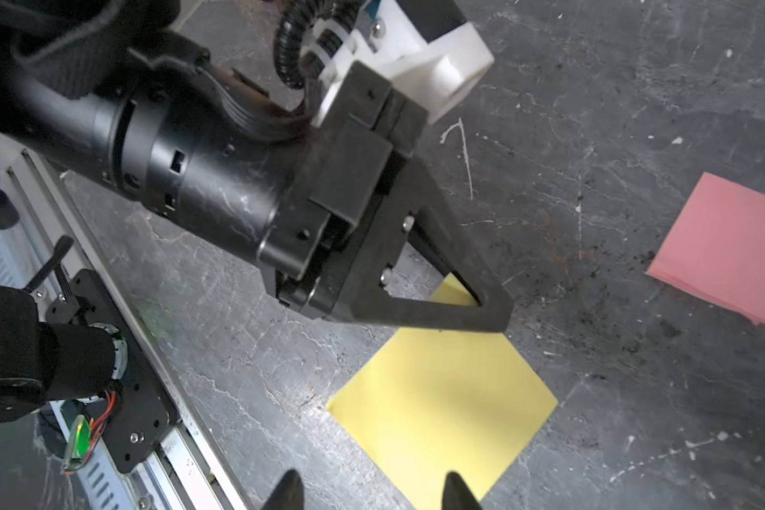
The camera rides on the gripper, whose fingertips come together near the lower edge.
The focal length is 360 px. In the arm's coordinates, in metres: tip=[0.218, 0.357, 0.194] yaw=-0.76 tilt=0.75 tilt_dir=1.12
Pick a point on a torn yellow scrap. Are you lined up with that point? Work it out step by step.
Torn yellow scrap: at (446, 404)
Where the gripper would land if lowered straight down: (414, 450)
Offset right in the image ≈ 0.012 m
Offset up in the image ≈ 0.016 m
Image right, in the arm's axes = (cos(yaw), sin(yaw)) = (cos(-0.76), sin(-0.76)) = (0.725, -0.689)
Image up, in the arm's axes = (-sin(yaw), cos(yaw)) = (0.689, 0.725)
Move = offset right * image right + offset up * image up = 0.012 * (0.725, -0.689) + 0.016 * (0.689, 0.725) = (0.020, 0.003) m
Target = tip + move = (0.218, 0.357) + (0.020, 0.003) = (0.238, 0.360) m
Length of the move = sqrt(0.020^2 + 0.003^2) = 0.02022 m
Lined up (within 0.02 m)? 0.02022 >= 0.02, so no
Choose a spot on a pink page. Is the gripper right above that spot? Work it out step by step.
Pink page: at (744, 249)
Where the gripper would land if lowered straight down: (414, 450)
Offset right in the image ≈ 0.194 m
Offset up in the image ≈ 0.102 m
Image right, in the arm's axes = (cos(yaw), sin(yaw)) = (cos(-0.76), sin(-0.76)) = (0.725, -0.689)
Image up, in the arm's axes = (-sin(yaw), cos(yaw)) = (0.689, 0.725)
Move = offset right * image right + offset up * image up = 0.194 * (0.725, -0.689) + 0.102 * (0.689, 0.725) = (0.211, -0.060) m
Target = tip + move = (0.218, 0.357) + (0.211, -0.060) = (0.429, 0.297) m
Length of the move = sqrt(0.211^2 + (-0.060)^2) = 0.219 m
Lined up (within 0.02 m)? 0.219 >= 0.02, so no
